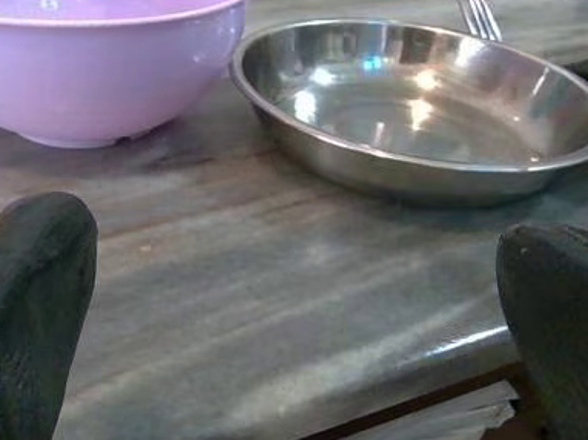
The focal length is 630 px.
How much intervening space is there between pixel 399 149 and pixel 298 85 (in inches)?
2.33

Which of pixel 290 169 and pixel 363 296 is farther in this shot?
pixel 290 169

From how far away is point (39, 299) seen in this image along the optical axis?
7.4 centimetres

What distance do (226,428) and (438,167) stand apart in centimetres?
11.4

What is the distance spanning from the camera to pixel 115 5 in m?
0.301

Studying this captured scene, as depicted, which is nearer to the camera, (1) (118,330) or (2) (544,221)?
(1) (118,330)

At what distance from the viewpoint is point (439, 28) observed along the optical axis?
328 millimetres

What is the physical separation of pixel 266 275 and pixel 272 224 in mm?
29

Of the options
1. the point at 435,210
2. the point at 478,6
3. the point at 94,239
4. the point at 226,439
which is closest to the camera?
the point at 94,239

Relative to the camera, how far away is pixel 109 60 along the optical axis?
0.204 metres

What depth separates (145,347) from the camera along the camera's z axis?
6.79 inches

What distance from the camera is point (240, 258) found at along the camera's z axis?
0.209 metres

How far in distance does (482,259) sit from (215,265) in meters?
0.094

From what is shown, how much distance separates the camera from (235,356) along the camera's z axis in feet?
0.571

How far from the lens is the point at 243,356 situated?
17.4 cm

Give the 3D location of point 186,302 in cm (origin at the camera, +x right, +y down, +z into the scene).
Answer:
(-3.3, 2.5, 18.9)

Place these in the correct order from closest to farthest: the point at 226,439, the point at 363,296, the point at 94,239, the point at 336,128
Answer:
1. the point at 94,239
2. the point at 226,439
3. the point at 363,296
4. the point at 336,128

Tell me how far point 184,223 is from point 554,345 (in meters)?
0.152

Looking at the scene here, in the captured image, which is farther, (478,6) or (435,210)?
(478,6)

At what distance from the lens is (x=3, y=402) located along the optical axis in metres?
0.065

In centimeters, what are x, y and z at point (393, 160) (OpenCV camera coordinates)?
(3.4, -2.1, 22.0)

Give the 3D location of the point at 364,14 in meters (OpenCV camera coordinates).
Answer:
(0.052, -0.153, 0.463)
